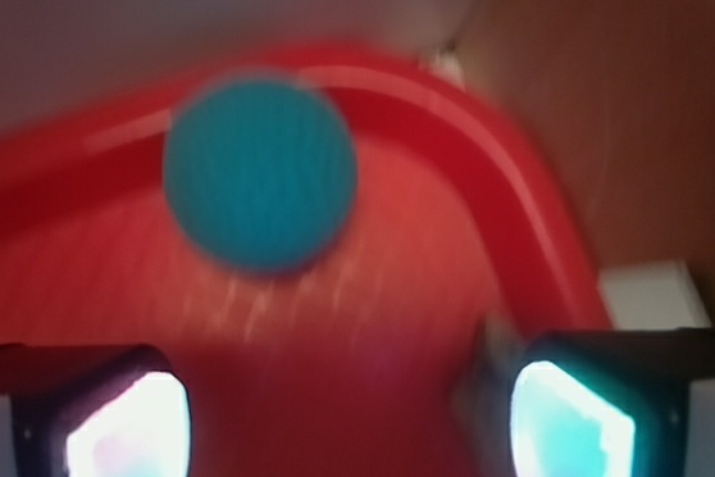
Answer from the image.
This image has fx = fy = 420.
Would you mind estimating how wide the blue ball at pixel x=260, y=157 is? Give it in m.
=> 0.040 m or so.
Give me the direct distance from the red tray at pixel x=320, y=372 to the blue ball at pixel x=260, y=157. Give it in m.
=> It's about 0.057 m.
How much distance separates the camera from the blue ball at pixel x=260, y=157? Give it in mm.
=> About 83 mm.
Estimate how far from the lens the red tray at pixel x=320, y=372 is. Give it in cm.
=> It's about 10.6 cm away.
